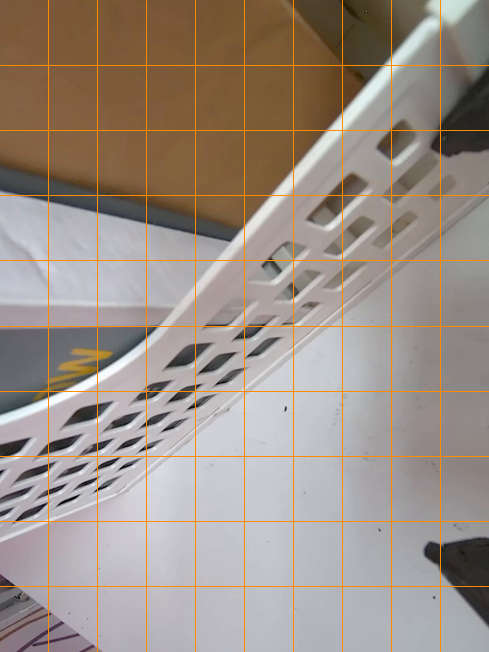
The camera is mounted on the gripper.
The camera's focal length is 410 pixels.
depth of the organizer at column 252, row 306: 4.7 inches
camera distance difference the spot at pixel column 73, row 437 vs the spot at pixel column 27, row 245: 1.7 inches
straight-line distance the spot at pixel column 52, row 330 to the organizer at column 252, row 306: 2.0 inches
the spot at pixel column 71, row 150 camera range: 4.1 inches
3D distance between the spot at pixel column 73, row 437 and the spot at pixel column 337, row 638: 5.7 inches
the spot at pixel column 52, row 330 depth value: 3.8 inches
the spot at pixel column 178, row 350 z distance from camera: 4.7 inches
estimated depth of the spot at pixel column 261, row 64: 4.5 inches
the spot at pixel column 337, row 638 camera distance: 6.9 inches
